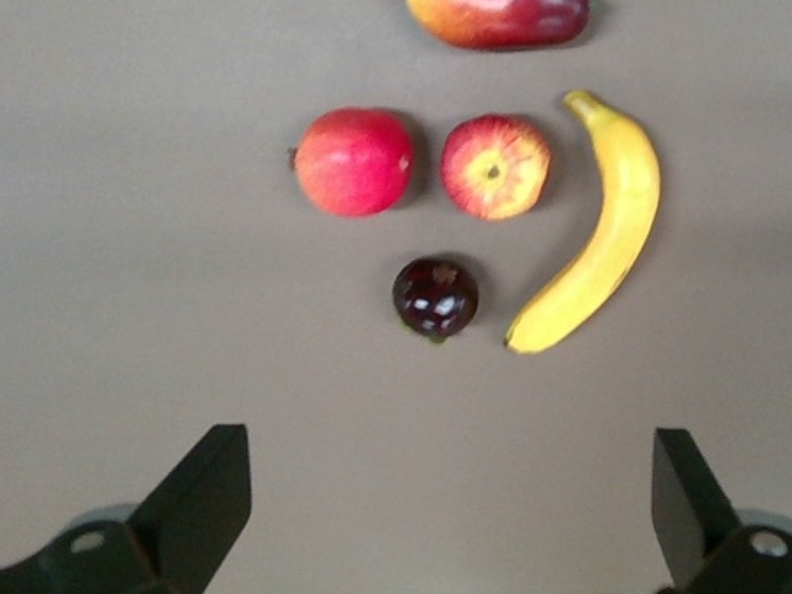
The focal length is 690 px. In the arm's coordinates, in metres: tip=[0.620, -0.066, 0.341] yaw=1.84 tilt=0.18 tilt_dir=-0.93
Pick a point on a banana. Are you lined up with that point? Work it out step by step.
Banana: at (603, 232)
Spot straight below the gripper: (557, 217)
Offset right in the picture ≈ 0.034 m
Offset up in the picture ≈ -0.004 m
Picture right, in the arm's axes = (cos(yaw), sin(yaw)) = (cos(1.84), sin(1.84)) = (-0.266, 0.964)
Picture up, in the arm's axes = (-sin(yaw), cos(yaw)) = (-0.964, -0.266)
Move = offset right × picture right + offset up × picture up = 0.034 × (-0.266, 0.964) + (-0.004) × (-0.964, -0.266) = (-0.005, 0.034) m
Target = tip + move = (0.620, -0.066) + (-0.005, 0.034) = (0.615, -0.032) m
Length of the move = √((-0.005)² + 0.034²) = 0.034 m
Lined up (within 0.02 m)? 0.034 ≥ 0.02, so no
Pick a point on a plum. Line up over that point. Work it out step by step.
Plum: at (437, 297)
Spot straight below the gripper: (557, 217)
Offset right in the picture ≈ -0.079 m
Offset up in the picture ≈ -0.048 m
Picture right, in the arm's axes = (cos(yaw), sin(yaw)) = (cos(1.84), sin(1.84)) = (-0.266, 0.964)
Picture up, in the arm's axes = (-sin(yaw), cos(yaw)) = (-0.964, -0.266)
Move = offset right × picture right + offset up × picture up = -0.079 × (-0.266, 0.964) + (-0.048) × (-0.964, -0.266) = (0.067, -0.063) m
Target = tip + move = (0.620, -0.066) + (0.067, -0.063) = (0.687, -0.129) m
Length of the move = √(0.067² + (-0.063)²) = 0.092 m
Lined up before moving (within 0.02 m)? 0.092 ≥ 0.02, so no
